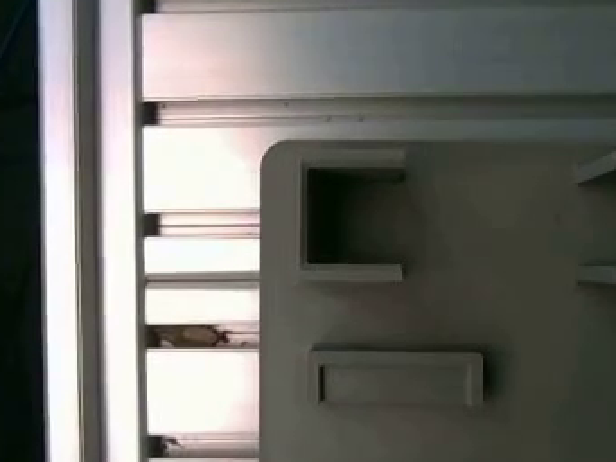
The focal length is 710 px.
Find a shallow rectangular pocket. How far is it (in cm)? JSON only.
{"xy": [397, 378], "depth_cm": 23.6}
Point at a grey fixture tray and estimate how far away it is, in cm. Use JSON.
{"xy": [582, 403], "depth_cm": 24.3}
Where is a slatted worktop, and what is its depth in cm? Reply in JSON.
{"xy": [494, 42], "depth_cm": 24.9}
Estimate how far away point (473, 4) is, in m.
0.25
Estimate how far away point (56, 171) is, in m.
0.25
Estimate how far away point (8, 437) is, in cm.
110.8
